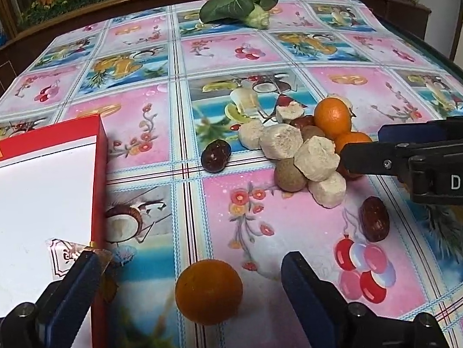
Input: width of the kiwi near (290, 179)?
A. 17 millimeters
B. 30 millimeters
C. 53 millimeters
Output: A
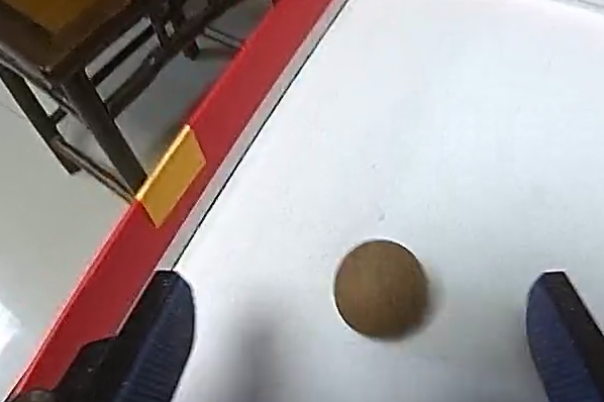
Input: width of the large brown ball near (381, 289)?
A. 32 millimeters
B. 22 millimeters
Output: B
